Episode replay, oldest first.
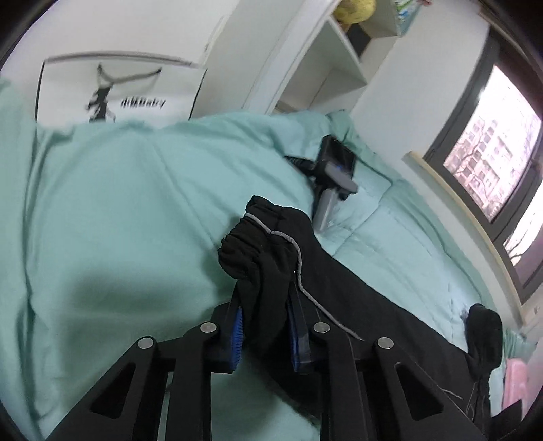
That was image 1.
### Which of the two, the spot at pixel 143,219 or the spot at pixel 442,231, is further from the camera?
The spot at pixel 442,231 lies farther out.

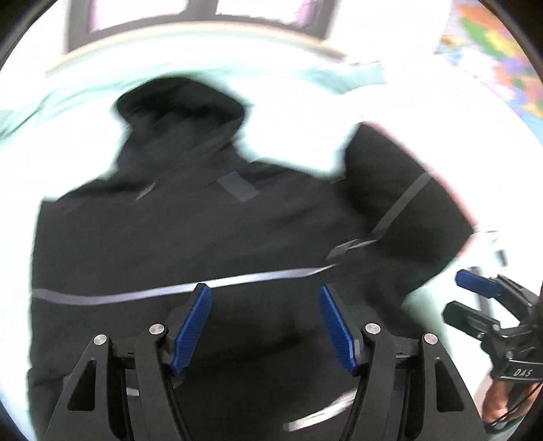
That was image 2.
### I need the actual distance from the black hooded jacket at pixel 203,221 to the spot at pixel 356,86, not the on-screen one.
roughly 78.8cm

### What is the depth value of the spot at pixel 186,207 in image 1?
It's roughly 17.7cm from the lens.

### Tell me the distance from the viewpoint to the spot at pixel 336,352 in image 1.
I'd say 6.2cm.

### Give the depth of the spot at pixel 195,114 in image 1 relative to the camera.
Depth: 45.4cm.

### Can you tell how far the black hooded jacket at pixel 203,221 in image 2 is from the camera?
Somewhere near 25.6cm.

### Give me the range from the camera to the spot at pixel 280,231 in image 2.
27.3cm.

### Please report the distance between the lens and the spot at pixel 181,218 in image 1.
Roughly 16.9cm.

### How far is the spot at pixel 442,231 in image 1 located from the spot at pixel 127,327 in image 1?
It's about 100.1cm.

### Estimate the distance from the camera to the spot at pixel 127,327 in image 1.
Somewhere near 9.7cm.

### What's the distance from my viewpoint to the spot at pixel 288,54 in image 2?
Approximately 63.6cm.

